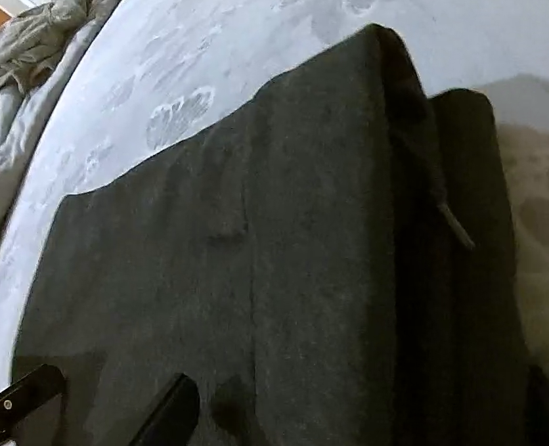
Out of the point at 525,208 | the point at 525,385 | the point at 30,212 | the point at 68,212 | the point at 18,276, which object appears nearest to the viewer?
the point at 525,385

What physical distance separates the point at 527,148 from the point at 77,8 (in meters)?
1.570

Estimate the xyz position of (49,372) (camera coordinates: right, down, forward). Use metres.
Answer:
(-0.130, 0.077, 0.191)

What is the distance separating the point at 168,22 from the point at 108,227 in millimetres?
431

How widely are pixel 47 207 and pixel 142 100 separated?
233 millimetres

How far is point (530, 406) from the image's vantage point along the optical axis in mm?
78

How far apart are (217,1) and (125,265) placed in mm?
364

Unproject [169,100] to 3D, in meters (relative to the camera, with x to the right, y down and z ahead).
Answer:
(-0.099, -0.112, 0.351)

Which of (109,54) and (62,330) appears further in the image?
(109,54)

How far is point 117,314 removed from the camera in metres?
0.190

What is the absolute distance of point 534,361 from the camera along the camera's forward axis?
91 mm

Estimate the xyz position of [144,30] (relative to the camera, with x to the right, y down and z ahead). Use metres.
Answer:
(-0.246, -0.341, 0.642)

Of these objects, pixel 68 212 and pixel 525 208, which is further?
pixel 68 212

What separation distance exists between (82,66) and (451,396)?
1.196m

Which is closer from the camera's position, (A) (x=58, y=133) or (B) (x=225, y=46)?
(B) (x=225, y=46)

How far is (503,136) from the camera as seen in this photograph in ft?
0.422

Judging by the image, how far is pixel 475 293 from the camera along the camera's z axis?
0.316 ft

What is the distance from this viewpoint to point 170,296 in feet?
0.543

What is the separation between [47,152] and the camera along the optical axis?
0.733 meters

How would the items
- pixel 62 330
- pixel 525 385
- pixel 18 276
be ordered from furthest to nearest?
pixel 18 276
pixel 62 330
pixel 525 385

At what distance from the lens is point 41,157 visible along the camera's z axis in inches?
30.49

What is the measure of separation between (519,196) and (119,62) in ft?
2.244

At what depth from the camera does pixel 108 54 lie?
30.59 inches
